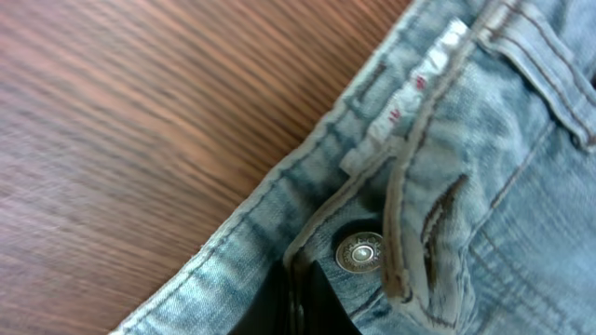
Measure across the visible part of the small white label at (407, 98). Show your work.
Real span ≈ 5.7 cm
Edges: (349, 174), (465, 25)
Apparent span = √((465 − 349)² + (174 − 25)²) = 189 px
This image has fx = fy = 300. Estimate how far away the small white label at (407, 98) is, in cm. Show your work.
Depth = focal length × real span / apparent span = 300 × 5.7 / 189 = 9.0 cm
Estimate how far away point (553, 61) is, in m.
0.099
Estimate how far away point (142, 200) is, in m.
0.085
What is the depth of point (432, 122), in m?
0.095
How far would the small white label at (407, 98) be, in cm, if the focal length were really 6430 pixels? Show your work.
Depth = focal length × real span / apparent span = 6430 × 5.7 / 189 = 193.9 cm
